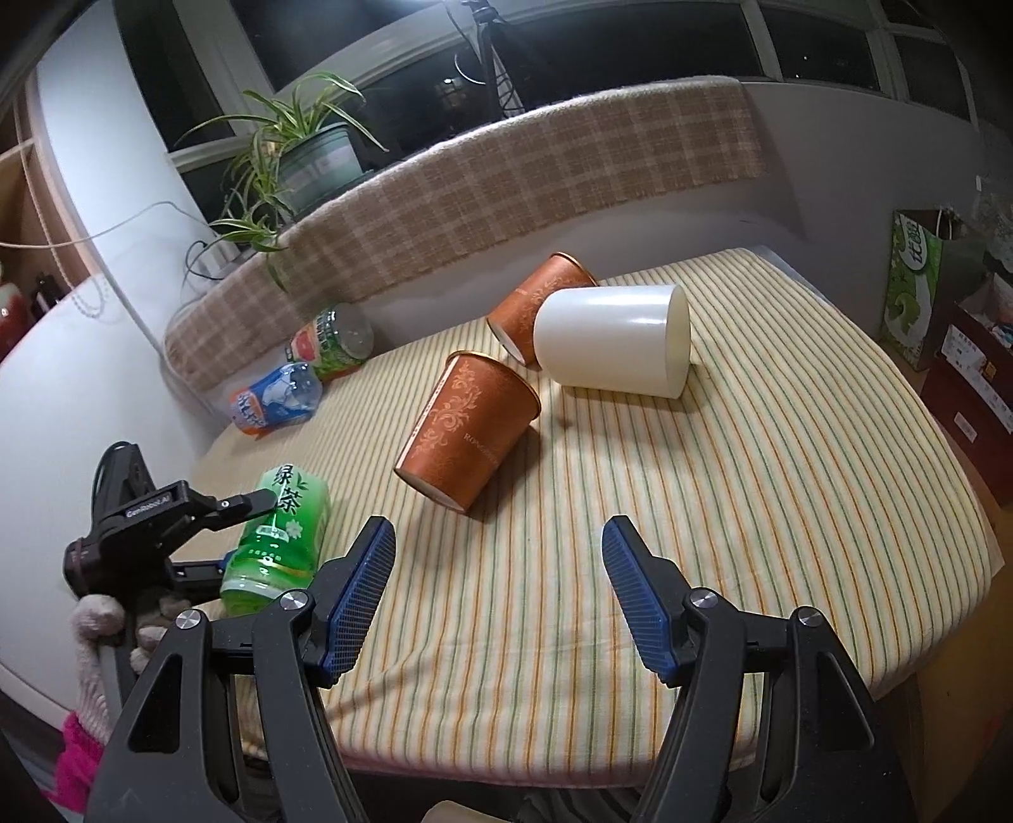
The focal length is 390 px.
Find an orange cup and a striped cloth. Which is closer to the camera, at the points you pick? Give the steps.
Orange cup: at (480, 409), depth ≈ 22.5 cm
Striped cloth: at (796, 475), depth ≈ 16.7 cm
Comparison: 16.7 < 22.5
Answer: striped cloth
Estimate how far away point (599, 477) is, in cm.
22.4
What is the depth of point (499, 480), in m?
0.252
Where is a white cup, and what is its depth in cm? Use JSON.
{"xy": [613, 338], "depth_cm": 21.9}
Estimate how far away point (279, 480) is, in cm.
25.6
